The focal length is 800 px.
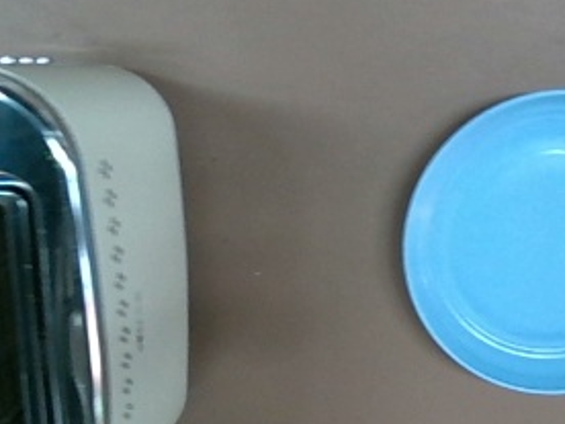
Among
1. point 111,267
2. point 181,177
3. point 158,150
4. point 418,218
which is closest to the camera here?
point 111,267

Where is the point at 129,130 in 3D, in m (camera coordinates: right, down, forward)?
(-0.076, -0.041, 0.422)

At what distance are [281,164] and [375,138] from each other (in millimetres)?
63

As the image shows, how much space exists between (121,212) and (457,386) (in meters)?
0.269

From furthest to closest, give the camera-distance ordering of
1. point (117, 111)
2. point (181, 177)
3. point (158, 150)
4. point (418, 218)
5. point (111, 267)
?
point (181, 177) → point (418, 218) → point (158, 150) → point (117, 111) → point (111, 267)

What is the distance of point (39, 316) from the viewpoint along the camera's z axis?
359mm

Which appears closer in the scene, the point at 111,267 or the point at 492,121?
the point at 111,267

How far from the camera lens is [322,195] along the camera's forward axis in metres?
0.517

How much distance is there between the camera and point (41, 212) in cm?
34.8

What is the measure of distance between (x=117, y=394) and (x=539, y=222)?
10.99 inches

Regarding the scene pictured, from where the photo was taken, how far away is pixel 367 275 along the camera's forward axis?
0.523 m

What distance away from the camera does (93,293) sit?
0.357 m

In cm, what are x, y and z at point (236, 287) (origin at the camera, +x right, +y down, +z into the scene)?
(-2.9, 5.1, 53.4)

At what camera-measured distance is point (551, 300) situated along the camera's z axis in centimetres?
50.5

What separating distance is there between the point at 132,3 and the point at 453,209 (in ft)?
0.770

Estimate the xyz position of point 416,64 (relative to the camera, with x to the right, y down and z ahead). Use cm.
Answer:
(8.4, -9.2, 49.5)

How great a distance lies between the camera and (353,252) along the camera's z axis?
20.53 inches

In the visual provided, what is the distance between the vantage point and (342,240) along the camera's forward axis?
52.1 centimetres

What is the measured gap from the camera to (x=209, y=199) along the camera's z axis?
1.721 ft

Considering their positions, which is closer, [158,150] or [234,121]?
[158,150]

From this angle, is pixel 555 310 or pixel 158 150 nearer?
pixel 158 150

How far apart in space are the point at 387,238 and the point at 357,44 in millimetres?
125

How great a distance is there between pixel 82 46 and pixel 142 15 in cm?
4.2
